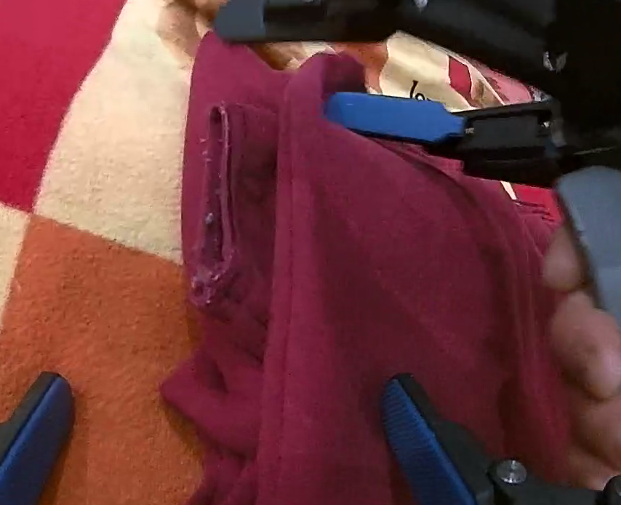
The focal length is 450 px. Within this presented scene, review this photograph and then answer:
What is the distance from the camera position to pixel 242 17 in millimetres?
122

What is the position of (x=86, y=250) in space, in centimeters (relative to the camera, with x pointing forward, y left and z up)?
(11.6, 6.4, 0.1)

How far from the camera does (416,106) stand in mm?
168

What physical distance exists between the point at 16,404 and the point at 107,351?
0.03 meters

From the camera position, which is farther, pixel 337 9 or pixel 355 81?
pixel 355 81

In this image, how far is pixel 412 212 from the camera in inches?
5.87

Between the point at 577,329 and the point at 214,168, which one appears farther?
the point at 214,168

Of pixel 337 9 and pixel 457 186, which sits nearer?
pixel 337 9

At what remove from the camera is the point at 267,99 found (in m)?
0.15

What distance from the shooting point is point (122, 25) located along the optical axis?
0.591 ft

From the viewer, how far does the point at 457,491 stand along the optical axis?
0.07 metres

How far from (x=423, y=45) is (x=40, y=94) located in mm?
418

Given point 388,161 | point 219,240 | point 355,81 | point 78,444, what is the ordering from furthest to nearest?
point 355,81
point 388,161
point 219,240
point 78,444

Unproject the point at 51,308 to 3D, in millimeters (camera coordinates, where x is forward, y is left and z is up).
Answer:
(103, 68, -15)

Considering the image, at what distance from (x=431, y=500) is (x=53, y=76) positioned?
17.5 cm

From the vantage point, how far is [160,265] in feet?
0.42

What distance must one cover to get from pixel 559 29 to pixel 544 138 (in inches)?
2.67

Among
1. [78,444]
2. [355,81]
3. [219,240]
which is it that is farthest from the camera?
[355,81]

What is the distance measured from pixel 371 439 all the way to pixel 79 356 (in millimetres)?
79

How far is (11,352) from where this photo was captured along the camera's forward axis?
0.297 feet

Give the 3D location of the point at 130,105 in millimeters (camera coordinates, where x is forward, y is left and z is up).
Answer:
(144, 63, 54)

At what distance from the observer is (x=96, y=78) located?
143mm
